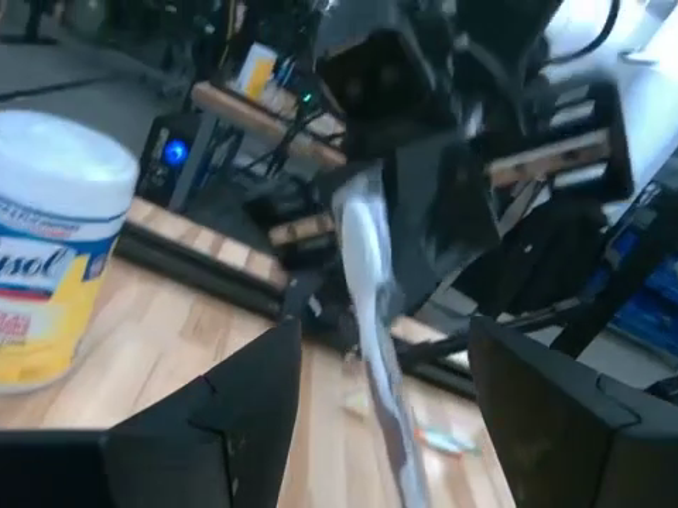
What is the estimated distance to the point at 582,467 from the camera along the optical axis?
0.208 ft

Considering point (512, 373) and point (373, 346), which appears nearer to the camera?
point (512, 373)

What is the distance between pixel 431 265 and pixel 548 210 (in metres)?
2.305

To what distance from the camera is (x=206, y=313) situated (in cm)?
60.7

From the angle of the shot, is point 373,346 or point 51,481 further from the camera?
point 373,346

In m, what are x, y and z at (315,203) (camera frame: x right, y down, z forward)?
(-0.012, -0.027, 0.249)

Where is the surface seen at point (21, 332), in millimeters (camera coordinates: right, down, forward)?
(-245, 61, 355)

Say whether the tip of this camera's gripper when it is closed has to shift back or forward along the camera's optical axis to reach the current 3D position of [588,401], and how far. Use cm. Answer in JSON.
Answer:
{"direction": "back", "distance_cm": 4.5}

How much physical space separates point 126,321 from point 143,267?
0.383 feet

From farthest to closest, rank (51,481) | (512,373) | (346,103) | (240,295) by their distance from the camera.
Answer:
(240,295)
(346,103)
(512,373)
(51,481)

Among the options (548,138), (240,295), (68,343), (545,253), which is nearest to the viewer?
(548,138)

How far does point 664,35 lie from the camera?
139.87 inches

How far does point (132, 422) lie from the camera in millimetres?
62

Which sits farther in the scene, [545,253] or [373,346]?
[545,253]

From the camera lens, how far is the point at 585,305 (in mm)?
656

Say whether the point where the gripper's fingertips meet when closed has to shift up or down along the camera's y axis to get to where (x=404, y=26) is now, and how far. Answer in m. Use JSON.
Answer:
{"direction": "up", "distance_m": 0.114}

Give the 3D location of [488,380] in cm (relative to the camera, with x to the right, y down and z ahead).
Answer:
(3.1, 2.6, 9.4)

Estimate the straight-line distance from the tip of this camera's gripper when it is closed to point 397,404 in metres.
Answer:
0.065

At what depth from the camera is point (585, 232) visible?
2.238m

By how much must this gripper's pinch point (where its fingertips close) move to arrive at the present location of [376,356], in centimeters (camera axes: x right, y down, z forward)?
(0.0, 1.5, 4.9)

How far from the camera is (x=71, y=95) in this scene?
3354 mm

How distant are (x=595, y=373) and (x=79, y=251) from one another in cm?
35.7

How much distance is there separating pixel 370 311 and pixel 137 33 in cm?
492.8

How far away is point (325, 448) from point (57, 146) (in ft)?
1.272

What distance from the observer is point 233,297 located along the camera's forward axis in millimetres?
645

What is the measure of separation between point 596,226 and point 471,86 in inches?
93.83

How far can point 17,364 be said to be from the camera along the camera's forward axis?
1.215 feet
